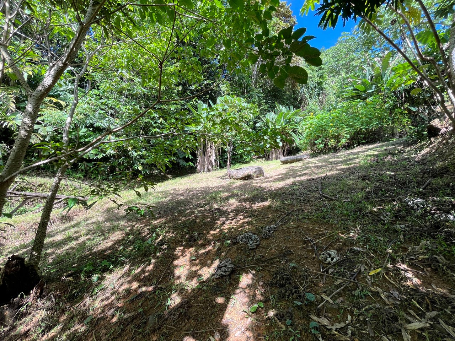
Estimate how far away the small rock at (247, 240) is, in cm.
199.3
